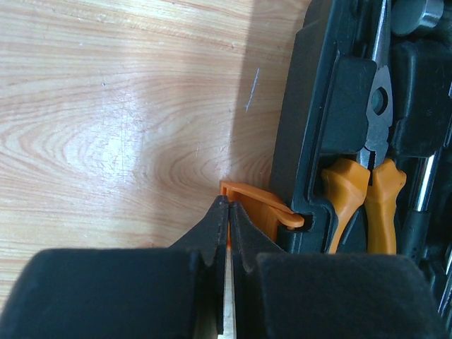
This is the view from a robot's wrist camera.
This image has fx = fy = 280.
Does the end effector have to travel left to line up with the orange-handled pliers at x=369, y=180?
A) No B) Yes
A
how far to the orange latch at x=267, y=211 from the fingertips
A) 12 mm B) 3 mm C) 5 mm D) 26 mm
D
